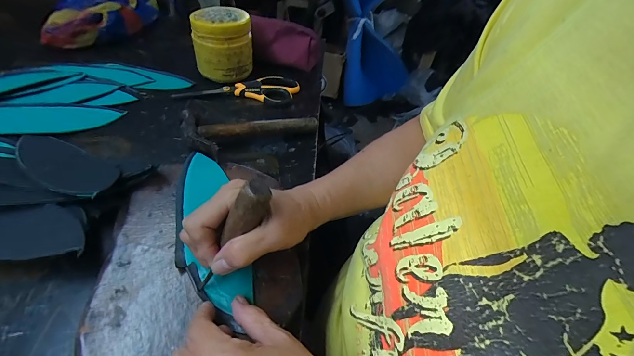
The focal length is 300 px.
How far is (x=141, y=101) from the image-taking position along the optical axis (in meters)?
0.483

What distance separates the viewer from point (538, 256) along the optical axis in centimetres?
13.4

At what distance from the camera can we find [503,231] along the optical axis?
0.155 meters

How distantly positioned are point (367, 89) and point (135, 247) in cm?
164.2

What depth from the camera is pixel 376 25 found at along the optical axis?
1.649 metres

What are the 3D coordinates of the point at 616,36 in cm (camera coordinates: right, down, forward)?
(13.9, -6.6, 14.1)

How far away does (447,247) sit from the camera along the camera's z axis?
17.9 cm

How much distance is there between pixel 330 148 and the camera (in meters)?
1.105

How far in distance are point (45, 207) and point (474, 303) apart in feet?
1.252

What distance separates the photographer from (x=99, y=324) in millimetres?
240

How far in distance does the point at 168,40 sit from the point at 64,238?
494 mm

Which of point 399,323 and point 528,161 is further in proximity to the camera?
point 399,323

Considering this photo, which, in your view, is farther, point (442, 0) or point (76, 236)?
point (442, 0)

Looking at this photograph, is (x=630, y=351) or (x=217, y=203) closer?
(x=630, y=351)

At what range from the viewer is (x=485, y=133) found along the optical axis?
0.188 metres

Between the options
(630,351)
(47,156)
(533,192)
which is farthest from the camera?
(47,156)

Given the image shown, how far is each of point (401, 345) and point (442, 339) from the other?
0.037 meters

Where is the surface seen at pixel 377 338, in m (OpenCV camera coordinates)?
(0.045, 0.117, 0.221)

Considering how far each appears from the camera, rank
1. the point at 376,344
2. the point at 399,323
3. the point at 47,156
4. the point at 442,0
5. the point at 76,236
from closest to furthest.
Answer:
1. the point at 399,323
2. the point at 376,344
3. the point at 76,236
4. the point at 47,156
5. the point at 442,0

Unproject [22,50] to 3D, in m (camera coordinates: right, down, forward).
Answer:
(-0.530, -0.229, 0.545)

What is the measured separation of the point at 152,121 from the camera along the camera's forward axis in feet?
1.476

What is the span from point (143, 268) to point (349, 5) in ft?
5.019

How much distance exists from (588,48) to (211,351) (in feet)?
0.859
